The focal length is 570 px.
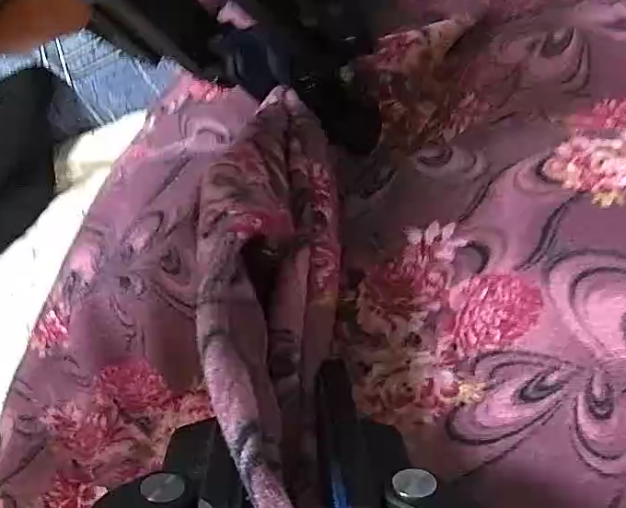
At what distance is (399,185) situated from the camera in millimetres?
171

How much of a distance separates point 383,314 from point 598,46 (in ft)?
0.392

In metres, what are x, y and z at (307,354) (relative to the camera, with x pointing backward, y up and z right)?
(-0.124, -0.022, -0.001)

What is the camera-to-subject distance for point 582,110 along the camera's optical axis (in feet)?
0.506

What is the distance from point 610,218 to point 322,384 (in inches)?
3.22

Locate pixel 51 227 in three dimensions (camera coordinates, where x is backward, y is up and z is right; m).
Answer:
(-0.362, 0.017, -0.180)

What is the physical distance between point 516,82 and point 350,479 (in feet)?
0.472

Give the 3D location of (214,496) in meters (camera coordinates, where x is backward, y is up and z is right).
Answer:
(-0.083, -0.038, -0.015)

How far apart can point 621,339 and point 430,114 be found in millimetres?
104

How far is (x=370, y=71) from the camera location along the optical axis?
18.1 cm

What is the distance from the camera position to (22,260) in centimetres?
35.2

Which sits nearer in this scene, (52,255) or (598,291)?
(598,291)

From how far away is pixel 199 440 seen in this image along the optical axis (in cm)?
9.8

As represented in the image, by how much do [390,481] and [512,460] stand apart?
0.125ft

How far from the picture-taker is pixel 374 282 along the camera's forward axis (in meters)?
0.151

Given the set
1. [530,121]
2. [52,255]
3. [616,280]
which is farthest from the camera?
[52,255]

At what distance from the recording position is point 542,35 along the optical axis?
0.184m

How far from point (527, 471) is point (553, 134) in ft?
0.318

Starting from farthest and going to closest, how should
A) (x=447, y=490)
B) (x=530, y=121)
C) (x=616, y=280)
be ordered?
1. (x=530, y=121)
2. (x=616, y=280)
3. (x=447, y=490)

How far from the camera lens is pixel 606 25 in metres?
0.173

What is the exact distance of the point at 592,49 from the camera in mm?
168

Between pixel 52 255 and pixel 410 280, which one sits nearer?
pixel 410 280

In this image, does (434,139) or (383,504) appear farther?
(434,139)
